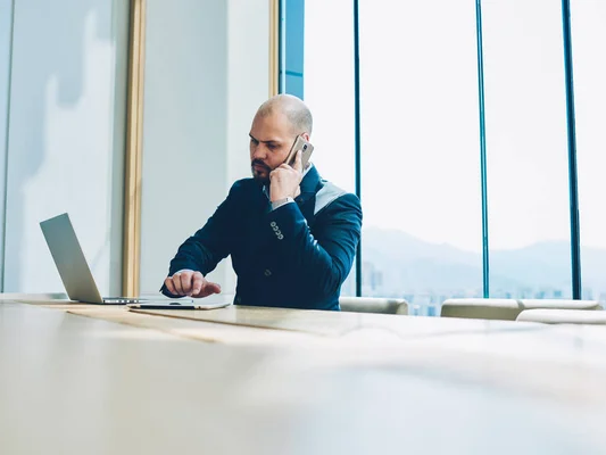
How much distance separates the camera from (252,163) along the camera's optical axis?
2253mm

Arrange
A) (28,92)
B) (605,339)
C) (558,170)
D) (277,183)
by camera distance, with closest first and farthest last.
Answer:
(605,339)
(277,183)
(28,92)
(558,170)

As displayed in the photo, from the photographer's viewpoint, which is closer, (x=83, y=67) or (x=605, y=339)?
(x=605, y=339)

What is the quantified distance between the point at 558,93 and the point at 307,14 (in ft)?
7.22

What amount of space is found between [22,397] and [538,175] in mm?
4925

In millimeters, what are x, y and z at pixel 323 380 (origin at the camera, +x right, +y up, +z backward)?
(10, -77, -301)

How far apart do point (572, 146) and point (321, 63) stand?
218 cm

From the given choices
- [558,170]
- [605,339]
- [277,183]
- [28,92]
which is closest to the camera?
[605,339]

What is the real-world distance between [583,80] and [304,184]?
253cm

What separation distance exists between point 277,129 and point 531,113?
125 inches

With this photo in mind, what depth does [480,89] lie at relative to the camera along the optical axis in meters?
4.38

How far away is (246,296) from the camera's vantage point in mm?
2184

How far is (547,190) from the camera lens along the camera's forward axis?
472 centimetres

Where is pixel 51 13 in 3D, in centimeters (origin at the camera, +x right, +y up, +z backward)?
(-162, 138, -382)

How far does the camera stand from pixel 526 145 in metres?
4.76

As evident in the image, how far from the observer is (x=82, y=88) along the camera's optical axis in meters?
3.98

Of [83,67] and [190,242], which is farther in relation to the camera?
[83,67]

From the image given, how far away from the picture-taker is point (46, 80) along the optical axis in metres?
3.77

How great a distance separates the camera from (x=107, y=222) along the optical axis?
161 inches

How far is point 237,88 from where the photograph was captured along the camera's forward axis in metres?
4.58

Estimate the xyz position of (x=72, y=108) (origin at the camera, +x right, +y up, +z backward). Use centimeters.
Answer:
(-152, 78, -390)

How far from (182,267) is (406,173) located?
3.16 metres
